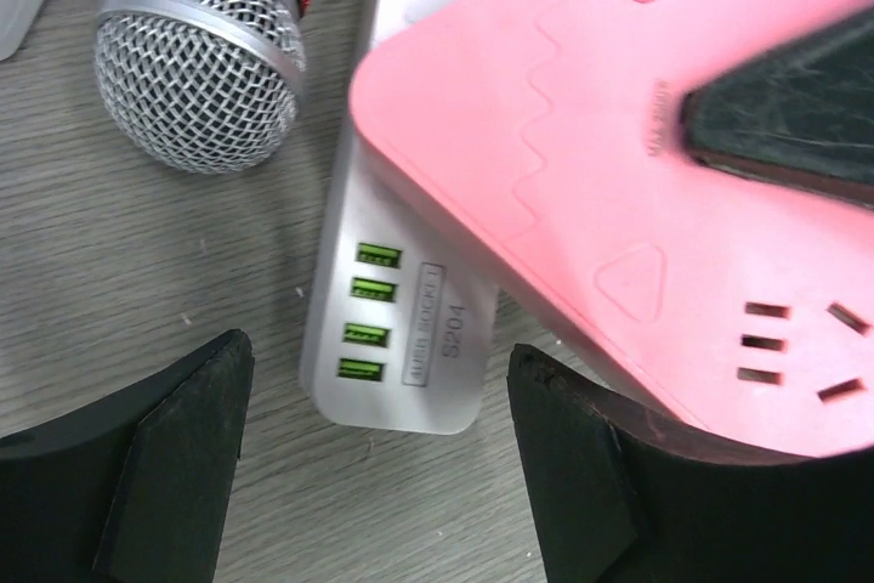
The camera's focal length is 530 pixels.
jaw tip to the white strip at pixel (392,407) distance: 0.7 in.
